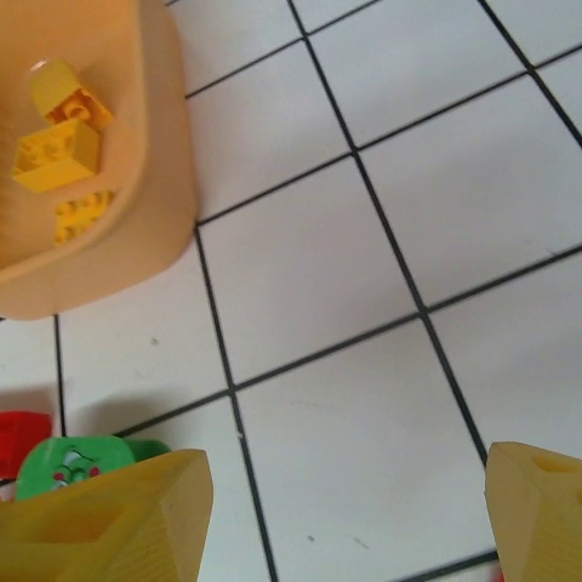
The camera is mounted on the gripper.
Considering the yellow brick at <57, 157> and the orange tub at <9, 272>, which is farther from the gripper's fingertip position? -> the yellow brick
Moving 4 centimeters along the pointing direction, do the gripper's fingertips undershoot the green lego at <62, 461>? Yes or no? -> yes
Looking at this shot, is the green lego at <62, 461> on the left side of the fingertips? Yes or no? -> yes
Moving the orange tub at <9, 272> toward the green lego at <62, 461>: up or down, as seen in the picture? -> down
